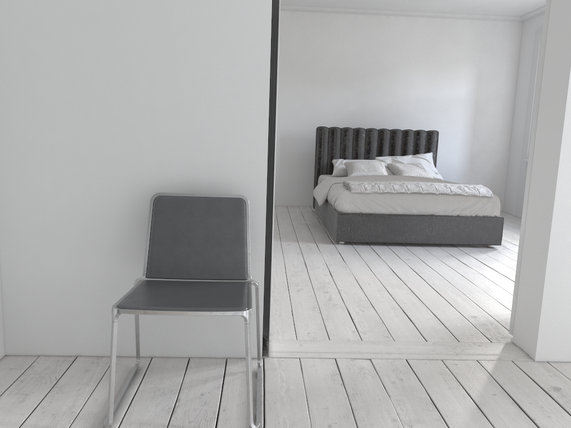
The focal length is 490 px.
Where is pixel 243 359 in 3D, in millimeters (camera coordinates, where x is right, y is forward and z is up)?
(-197, 2344, -697)

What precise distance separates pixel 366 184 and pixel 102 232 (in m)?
3.14

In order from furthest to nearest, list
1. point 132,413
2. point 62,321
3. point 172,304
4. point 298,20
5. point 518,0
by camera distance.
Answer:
point 298,20 > point 518,0 > point 62,321 > point 132,413 > point 172,304

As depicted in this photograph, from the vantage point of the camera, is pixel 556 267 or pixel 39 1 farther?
pixel 556 267

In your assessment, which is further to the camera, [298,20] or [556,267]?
[298,20]

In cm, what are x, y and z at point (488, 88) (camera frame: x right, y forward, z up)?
(293, 716, 179)

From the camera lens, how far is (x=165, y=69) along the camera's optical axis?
2131 mm

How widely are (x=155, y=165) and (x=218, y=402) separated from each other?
1.04 metres

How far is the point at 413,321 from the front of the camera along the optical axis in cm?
289

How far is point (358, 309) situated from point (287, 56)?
15.8 ft

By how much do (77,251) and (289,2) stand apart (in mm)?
5407

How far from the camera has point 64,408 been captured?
1885 millimetres

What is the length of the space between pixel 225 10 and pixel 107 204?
3.26ft

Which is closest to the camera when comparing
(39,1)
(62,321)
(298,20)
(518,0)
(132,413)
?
(132,413)

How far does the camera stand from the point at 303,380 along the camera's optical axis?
2.16 metres

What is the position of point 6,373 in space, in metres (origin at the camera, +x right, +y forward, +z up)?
(-1.20, 2.14, -0.70)

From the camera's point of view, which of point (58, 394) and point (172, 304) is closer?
point (172, 304)

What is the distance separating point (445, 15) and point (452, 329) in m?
5.50

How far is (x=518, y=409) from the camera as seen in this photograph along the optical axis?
78.6 inches

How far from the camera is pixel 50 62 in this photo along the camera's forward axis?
2107mm

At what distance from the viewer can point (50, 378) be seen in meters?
2.10

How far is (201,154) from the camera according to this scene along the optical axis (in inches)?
86.4

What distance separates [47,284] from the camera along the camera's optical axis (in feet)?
7.41
